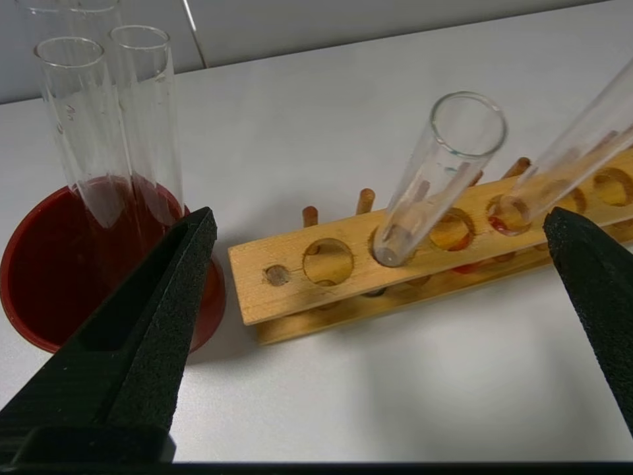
[request] Can you tell how far the spot at pixel <500, 158> is from the camera? Measure in millimeters.
[reply] 305 mm
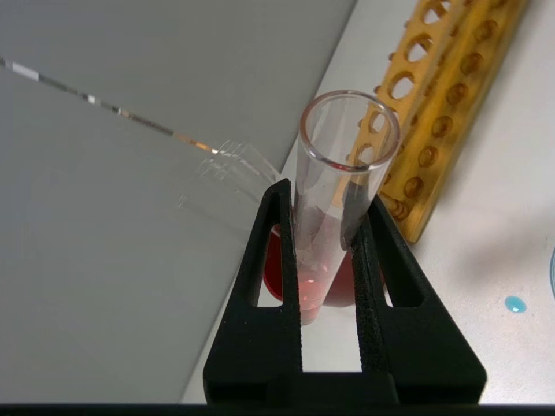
[request] Can you tell how far the blue drop at pixel <514, 304> is from the camera? Measure in millimeters.
[reply] 259 mm
